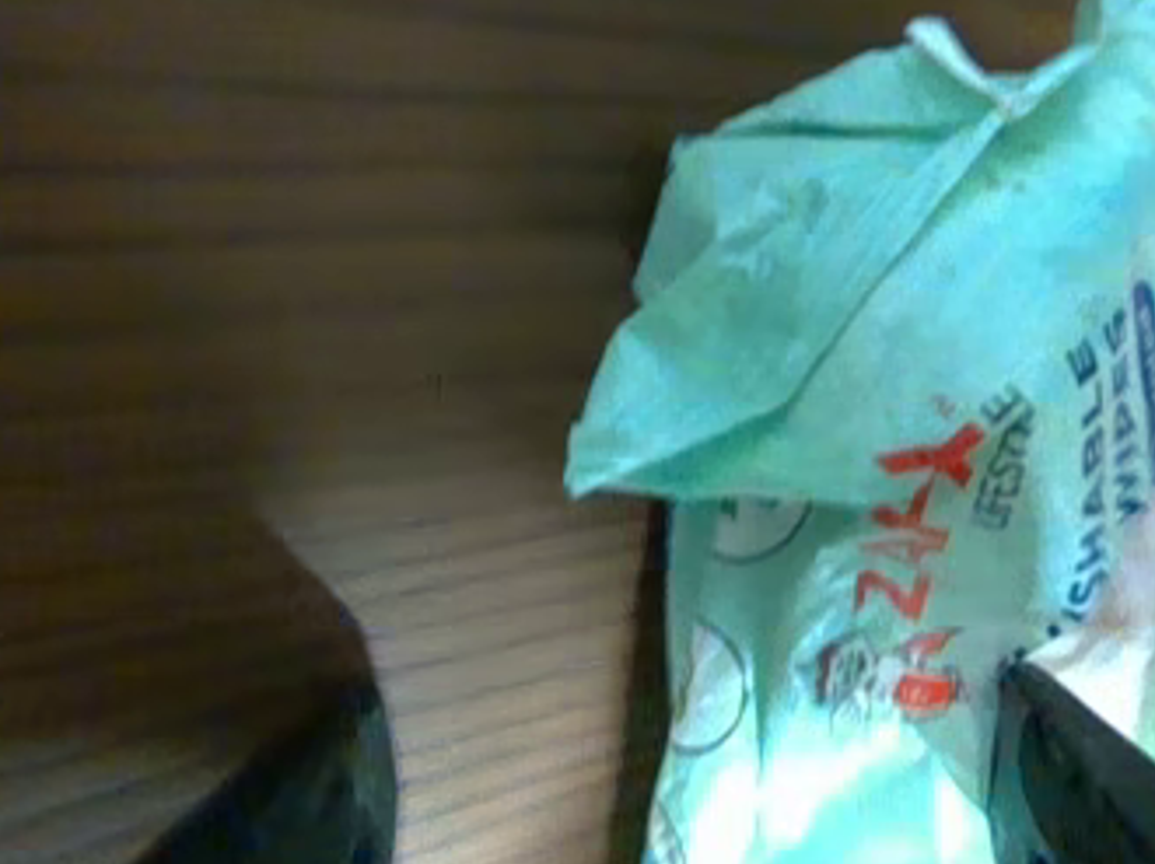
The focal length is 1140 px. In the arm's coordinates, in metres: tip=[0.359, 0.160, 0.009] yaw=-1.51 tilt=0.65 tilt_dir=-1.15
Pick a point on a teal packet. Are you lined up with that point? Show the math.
Teal packet: at (897, 393)
Where the gripper would land if lowered straight down: (556, 686)
Gap right in the picture ≈ 0.021 m
Gap up in the picture ≈ 0.031 m
Picture right, in the arm's axes = (cos(yaw), sin(yaw)) = (cos(-1.51), sin(-1.51)) = (0.061, -0.998)
Picture up, in the arm's axes = (-sin(yaw), cos(yaw)) = (0.998, 0.061)
Move = gap right · picture right + gap up · picture up = 0.021 · (0.061, -0.998) + 0.031 · (0.998, 0.061) = (0.032, -0.019) m
New position = tip + move = (0.359, 0.160) + (0.032, -0.019) = (0.391, 0.141) m
Length of the move = √(0.032² + (-0.019)²) = 0.037 m
Lined up (within 0.02 m)? 0.037 ≥ 0.02, so no
